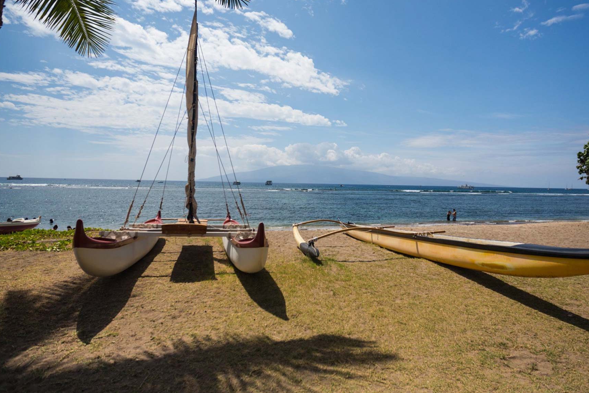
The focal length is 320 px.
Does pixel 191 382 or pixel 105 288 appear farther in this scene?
pixel 105 288

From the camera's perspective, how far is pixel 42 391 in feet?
12.7

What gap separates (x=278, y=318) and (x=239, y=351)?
109 centimetres

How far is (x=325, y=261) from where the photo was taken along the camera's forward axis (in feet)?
28.4

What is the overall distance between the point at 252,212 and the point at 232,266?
2566 cm

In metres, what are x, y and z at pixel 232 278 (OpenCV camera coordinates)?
(-1.26, 1.75, 7.24)

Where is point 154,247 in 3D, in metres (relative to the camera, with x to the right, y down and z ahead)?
(-3.70, 1.36, 9.41)

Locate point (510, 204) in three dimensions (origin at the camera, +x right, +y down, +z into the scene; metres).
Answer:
(35.60, 1.45, 47.68)

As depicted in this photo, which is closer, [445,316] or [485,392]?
[485,392]

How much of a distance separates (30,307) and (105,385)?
283 centimetres

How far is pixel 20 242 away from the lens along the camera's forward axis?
32.7 feet

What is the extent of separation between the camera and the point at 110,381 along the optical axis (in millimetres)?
4038

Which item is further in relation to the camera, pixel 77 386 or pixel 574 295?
pixel 574 295

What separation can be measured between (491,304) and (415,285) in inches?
62.0

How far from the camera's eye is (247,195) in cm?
6663

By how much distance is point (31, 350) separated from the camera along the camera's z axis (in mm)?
4672

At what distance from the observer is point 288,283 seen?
7018mm

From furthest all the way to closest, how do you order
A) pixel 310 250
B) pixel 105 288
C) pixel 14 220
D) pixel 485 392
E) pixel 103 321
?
pixel 14 220 > pixel 310 250 > pixel 105 288 > pixel 103 321 > pixel 485 392

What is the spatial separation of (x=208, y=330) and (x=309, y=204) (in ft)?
130

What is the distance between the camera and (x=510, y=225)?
20.4 m

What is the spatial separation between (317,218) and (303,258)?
71.2 ft

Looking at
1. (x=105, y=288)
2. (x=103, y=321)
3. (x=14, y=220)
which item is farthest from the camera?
(x=14, y=220)

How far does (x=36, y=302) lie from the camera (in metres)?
6.05
